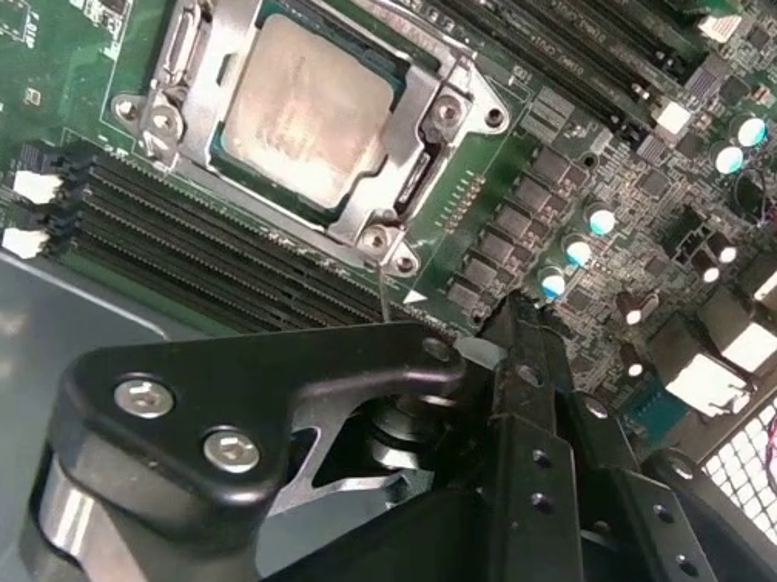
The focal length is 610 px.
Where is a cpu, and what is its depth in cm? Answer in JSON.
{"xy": [306, 107], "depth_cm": 17.3}
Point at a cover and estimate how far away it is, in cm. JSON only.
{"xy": [415, 147], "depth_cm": 18.0}
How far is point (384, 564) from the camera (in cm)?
7.0
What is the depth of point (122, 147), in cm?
18.7
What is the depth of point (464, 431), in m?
0.112
